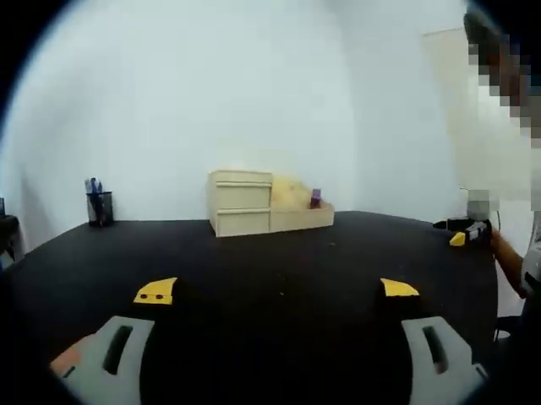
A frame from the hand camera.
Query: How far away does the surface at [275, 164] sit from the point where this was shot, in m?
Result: Estimated at 0.651 metres.
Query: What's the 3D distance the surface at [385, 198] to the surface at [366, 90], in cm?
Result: Just about 59.0 centimetres.
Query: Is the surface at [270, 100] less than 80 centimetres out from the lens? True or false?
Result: true
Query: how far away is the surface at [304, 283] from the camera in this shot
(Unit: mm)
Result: About 205 millimetres from the camera.
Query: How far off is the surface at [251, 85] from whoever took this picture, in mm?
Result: The depth is 571 millimetres.
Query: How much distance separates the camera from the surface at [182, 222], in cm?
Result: Roughly 49.6 centimetres.
